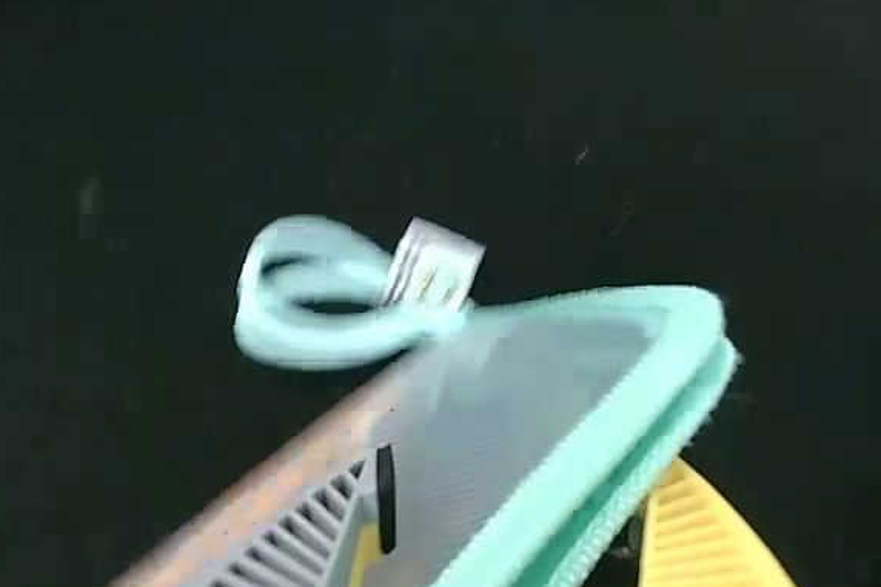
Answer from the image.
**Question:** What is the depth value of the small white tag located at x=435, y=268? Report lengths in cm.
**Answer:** Estimated at 28.0 cm.

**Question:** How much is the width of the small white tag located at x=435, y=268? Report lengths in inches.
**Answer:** The small white tag located at x=435, y=268: about 1.3 in.

